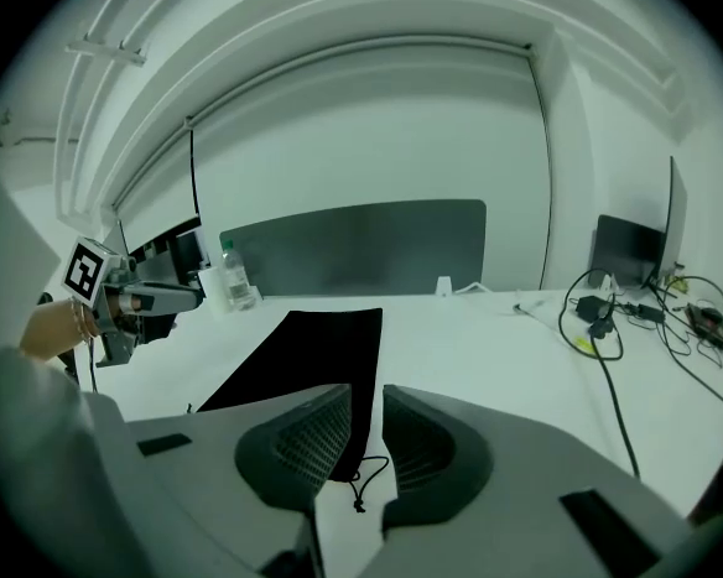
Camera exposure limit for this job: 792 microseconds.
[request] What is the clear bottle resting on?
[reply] The clear bottle is on the white table.
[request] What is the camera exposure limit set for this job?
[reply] 792 microseconds
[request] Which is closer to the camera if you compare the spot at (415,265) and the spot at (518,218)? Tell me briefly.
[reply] The spot at (415,265) is closest.
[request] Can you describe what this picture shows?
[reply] A wide-angle view from a gripper over a white table with a black drawstring bag, a plastic bottle, tangled cables and screens, while a hand holds another gripper with a square marker on the left.
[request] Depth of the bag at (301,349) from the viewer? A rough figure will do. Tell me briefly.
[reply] Depth: 13 in.
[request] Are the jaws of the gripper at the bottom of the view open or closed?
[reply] Slightly open
